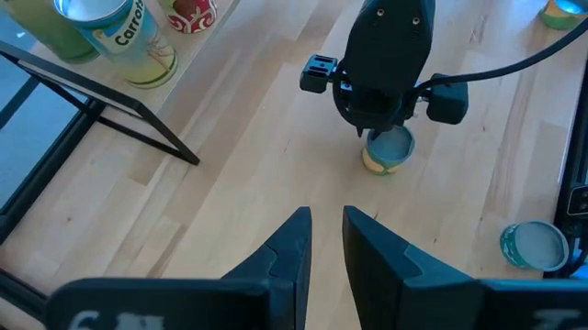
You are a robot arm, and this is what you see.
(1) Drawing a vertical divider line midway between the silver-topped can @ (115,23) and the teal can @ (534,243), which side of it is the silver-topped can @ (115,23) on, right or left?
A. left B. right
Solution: A.
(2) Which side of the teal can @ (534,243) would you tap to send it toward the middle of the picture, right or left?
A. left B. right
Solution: B.
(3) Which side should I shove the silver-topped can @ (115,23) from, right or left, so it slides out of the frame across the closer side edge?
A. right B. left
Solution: A.
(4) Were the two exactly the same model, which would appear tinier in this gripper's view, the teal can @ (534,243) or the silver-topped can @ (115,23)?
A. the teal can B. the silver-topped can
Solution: A.
